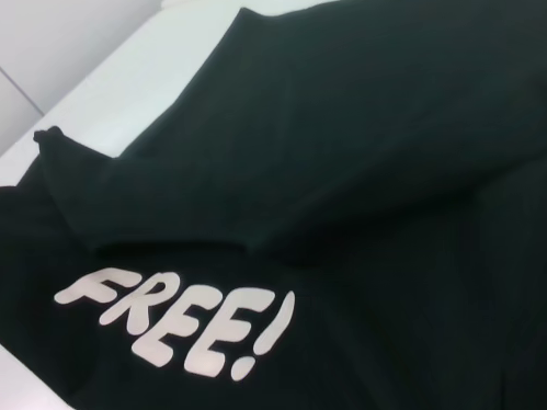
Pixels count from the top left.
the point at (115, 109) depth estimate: 75 centimeters
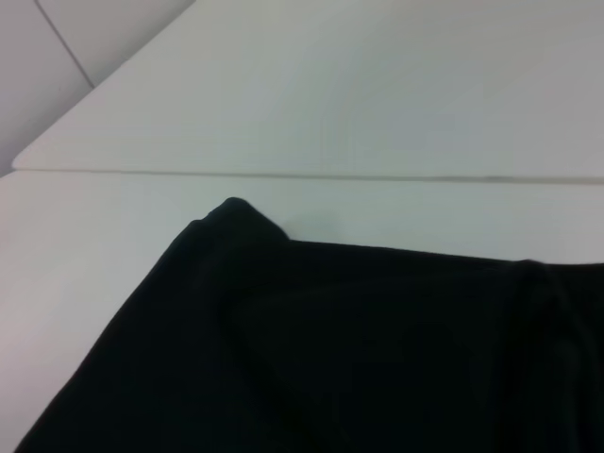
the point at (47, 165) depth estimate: 63 centimeters
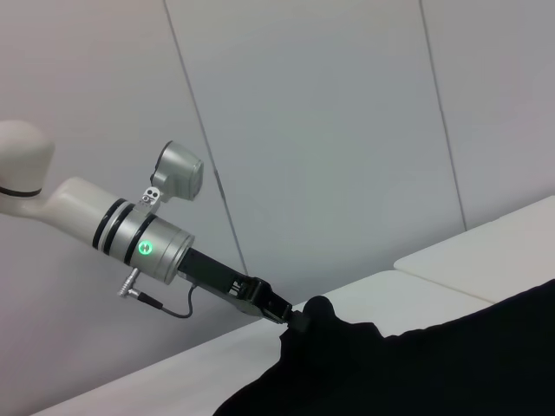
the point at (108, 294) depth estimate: 75 centimeters
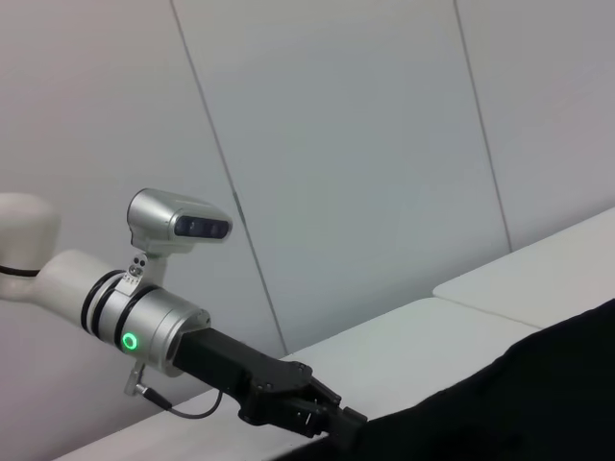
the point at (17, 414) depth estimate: 72 centimeters
